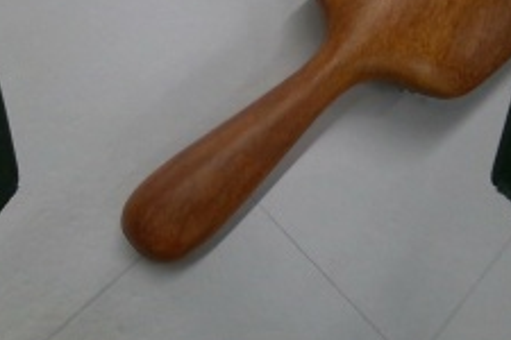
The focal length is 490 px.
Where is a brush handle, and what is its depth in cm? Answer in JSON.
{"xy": [182, 205], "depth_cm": 16.5}
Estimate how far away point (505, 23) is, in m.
0.18
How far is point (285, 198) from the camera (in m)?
0.19
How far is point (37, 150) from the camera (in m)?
0.18
